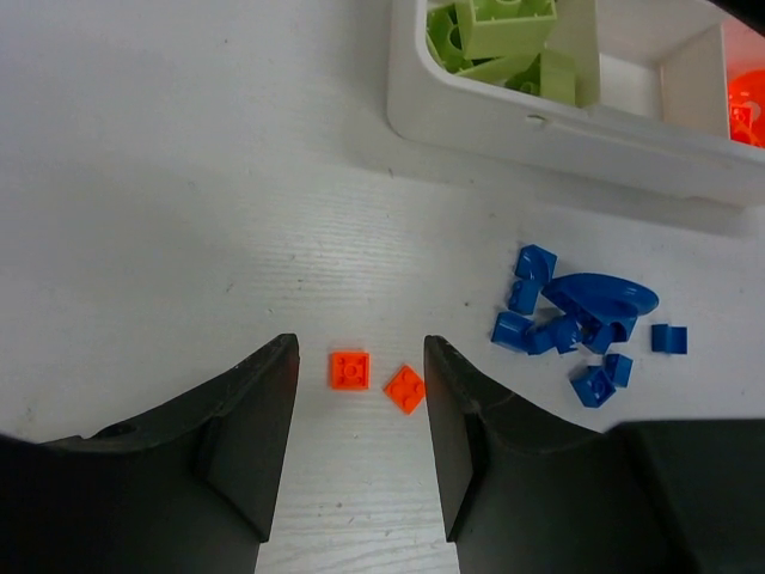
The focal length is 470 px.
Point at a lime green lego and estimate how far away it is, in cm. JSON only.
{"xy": [497, 29], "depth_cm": 16.9}
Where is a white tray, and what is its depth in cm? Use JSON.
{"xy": [647, 128], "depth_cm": 19.5}
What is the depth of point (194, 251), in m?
0.190
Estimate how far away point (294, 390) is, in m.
0.143
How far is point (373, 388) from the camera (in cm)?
20.8
